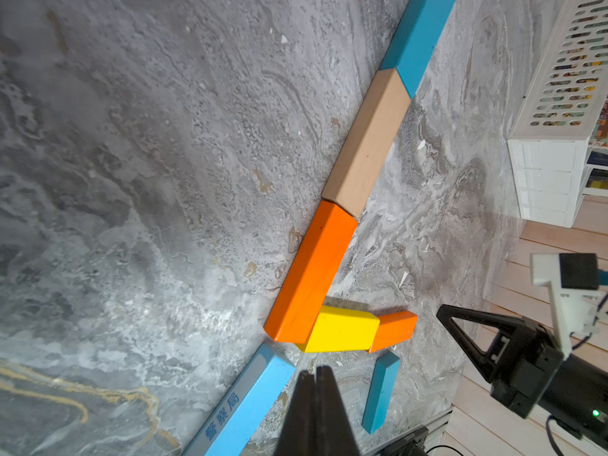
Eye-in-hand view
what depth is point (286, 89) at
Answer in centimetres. 13.7 cm
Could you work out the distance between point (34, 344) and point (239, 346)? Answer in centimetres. 9.1 cm
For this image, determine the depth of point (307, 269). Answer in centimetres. 16.0 cm
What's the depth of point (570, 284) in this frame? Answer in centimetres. 21.7 cm
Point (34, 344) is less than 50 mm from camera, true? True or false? False
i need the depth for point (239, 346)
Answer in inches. 6.3 in
